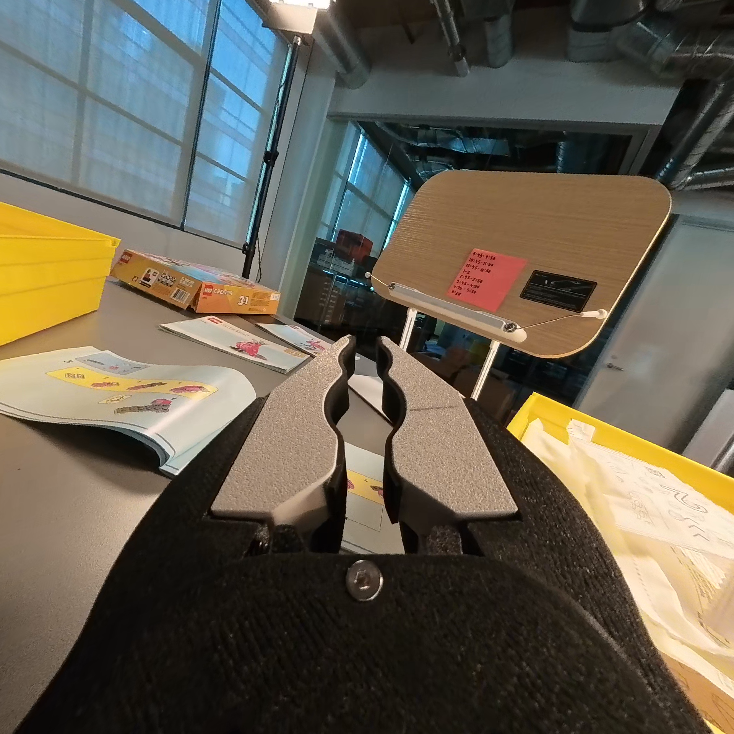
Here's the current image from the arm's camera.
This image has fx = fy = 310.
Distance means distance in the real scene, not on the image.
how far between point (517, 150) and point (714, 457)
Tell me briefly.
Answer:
Estimated: 3.78 m.
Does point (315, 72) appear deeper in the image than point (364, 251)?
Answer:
no
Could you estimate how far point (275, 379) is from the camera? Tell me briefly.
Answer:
Close to 0.41 m.
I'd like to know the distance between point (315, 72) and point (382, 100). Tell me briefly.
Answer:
Around 0.86 m.
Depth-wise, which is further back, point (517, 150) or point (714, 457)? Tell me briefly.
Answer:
Farther: point (517, 150)
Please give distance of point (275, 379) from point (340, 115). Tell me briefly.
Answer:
That's roughly 3.90 m.
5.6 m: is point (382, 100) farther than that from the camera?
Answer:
no
